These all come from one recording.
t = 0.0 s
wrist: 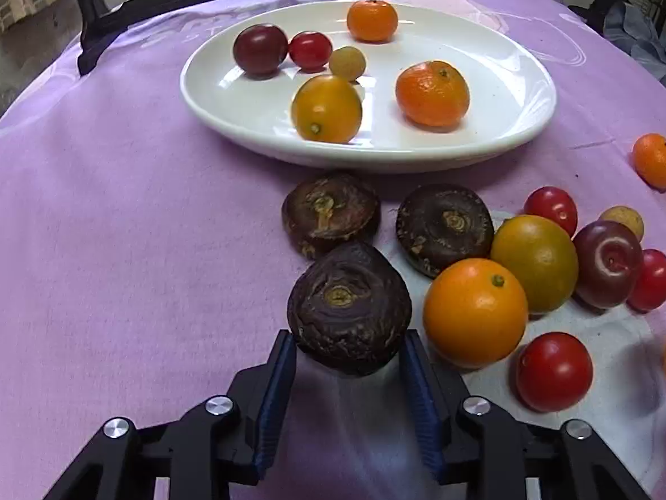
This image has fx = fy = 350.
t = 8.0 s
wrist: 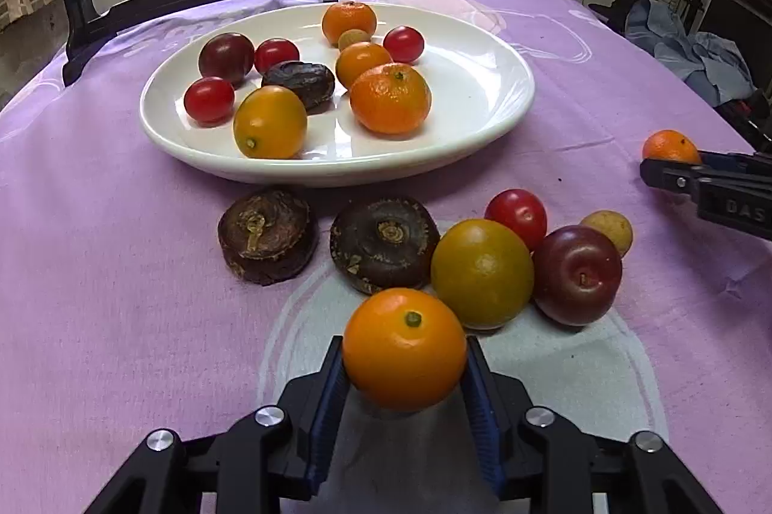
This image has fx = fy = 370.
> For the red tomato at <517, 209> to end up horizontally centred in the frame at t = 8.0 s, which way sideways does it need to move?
Left
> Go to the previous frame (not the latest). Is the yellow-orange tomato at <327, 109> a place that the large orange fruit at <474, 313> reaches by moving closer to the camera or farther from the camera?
Farther
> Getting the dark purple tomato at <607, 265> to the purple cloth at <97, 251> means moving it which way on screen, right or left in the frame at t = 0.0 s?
Left
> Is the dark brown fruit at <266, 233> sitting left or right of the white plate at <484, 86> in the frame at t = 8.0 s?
Left
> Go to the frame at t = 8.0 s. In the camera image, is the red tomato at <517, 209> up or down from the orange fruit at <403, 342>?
Up
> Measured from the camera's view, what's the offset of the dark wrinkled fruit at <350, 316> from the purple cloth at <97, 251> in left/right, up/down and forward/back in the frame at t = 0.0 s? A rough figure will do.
Right 13 centimeters, down 2 centimeters, back 4 centimeters
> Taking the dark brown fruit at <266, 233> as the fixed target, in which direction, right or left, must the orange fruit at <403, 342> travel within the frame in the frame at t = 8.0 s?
Left
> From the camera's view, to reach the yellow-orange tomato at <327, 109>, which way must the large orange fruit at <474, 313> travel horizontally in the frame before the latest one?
Left
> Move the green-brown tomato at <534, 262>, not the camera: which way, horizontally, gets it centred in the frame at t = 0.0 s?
Left
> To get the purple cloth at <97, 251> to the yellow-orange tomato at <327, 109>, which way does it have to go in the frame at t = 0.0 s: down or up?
Up
